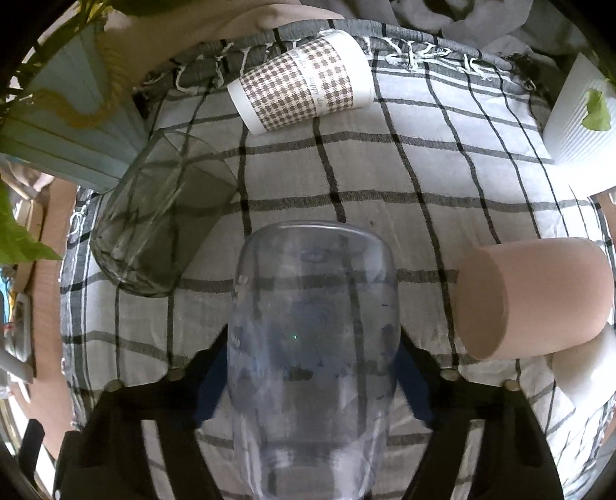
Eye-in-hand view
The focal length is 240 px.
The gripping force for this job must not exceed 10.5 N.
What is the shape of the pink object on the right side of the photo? It is roughly cylindrical with rounded edges.
When you look at this photo, can you tell me which of the two, the houndstooth paper cup at (304,83) or pixel (409,364), is positioned farther away from the camera that took it? Answer in a sentence. When the houndstooth paper cup at (304,83) and pixel (409,364) are compared by camera distance, the farther is the houndstooth paper cup at (304,83).
What's the depth to pixel (170,111)? Tell me briefly. Measured from the camera, pixel (170,111) is 7.7 inches away.
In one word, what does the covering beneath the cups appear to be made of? Fabric
Please report the distance between the lens and the checked cloth at (385,185). Tell me briefly. The checked cloth at (385,185) sits 5.9 inches from the camera.
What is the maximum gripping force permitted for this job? 10.5 N
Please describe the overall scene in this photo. Several cups, including transparent, patterned and pink ones, lie on a surface covered with a light cloth bearing dark lines. A clear container is positioned between the dark jaws of a gripper at the bottom of the view. Green leaves and other items are visible around the edges.
